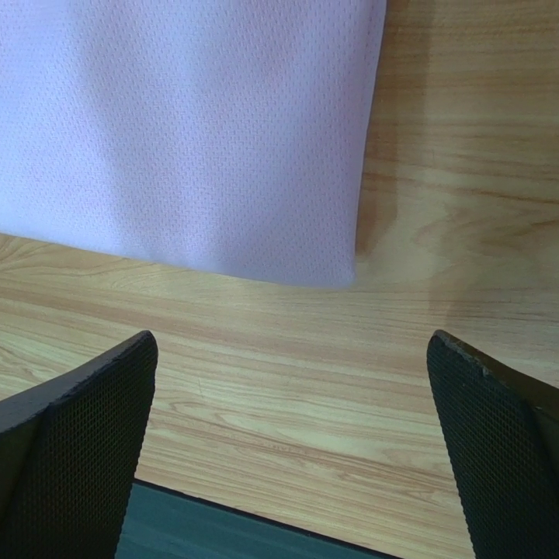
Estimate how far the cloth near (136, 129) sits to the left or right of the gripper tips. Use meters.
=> left 0.043 meters
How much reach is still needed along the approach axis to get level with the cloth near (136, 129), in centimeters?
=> approximately 3.4 centimeters
